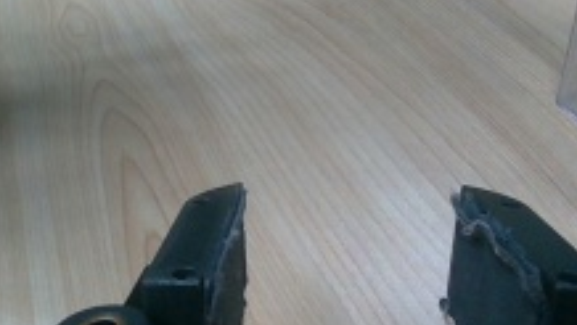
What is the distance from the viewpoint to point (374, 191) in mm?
226

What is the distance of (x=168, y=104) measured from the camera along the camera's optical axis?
11.07 inches

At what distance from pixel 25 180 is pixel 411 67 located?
18.6 centimetres

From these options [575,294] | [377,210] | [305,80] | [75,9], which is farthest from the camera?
[75,9]

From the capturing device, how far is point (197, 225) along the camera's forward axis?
8.9cm

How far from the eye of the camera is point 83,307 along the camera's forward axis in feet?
0.645

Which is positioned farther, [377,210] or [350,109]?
[350,109]

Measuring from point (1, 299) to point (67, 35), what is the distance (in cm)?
18.7

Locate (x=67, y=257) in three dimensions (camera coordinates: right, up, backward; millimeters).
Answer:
(-83, -36, -214)

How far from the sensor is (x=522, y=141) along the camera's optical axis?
0.241 meters

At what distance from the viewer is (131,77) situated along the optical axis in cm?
30.1

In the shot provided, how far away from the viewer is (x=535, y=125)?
9.75 inches

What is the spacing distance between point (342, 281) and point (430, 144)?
8.0cm

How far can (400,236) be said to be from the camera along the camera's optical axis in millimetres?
208

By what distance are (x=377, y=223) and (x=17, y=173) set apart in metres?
0.158

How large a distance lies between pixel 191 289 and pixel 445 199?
16.5 centimetres

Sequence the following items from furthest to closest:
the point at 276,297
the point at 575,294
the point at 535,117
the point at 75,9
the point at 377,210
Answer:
the point at 75,9 → the point at 535,117 → the point at 377,210 → the point at 276,297 → the point at 575,294

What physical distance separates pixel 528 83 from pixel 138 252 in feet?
0.625

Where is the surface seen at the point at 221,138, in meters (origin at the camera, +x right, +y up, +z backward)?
(-0.030, 0.010, -0.259)

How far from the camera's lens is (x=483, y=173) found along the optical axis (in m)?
0.229

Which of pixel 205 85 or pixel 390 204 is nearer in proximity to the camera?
pixel 390 204

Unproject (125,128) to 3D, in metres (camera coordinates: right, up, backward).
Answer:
(-0.075, 0.016, -0.270)
